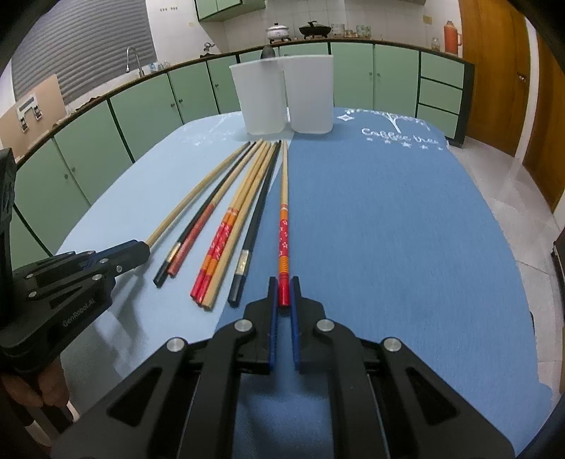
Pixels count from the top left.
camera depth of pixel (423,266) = 5.1 inches.
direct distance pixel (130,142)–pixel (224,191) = 56.5 inches.
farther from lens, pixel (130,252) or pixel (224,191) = Pixel (224,191).
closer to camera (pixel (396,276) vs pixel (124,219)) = Pixel (396,276).
